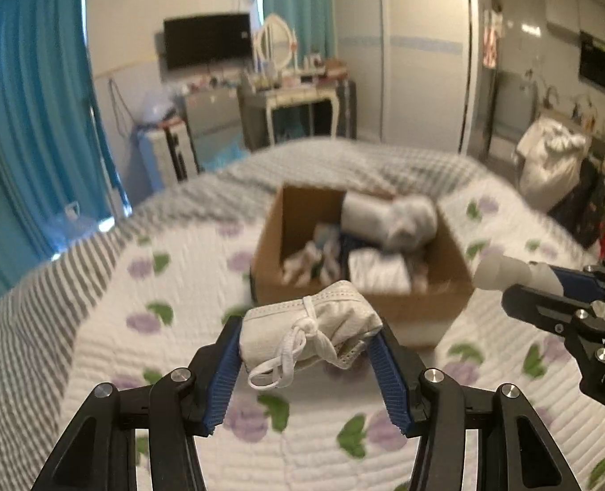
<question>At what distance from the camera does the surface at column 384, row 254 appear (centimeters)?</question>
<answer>33.0</answer>
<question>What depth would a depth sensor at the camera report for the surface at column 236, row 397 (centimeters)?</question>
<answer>24.6</answer>
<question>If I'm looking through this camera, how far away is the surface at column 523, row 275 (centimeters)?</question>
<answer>11.7</answer>
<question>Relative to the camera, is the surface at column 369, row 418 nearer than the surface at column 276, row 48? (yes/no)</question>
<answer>yes</answer>
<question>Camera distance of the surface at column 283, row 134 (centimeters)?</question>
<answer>222.7</answer>
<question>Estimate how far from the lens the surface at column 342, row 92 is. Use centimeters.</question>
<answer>219.2</answer>
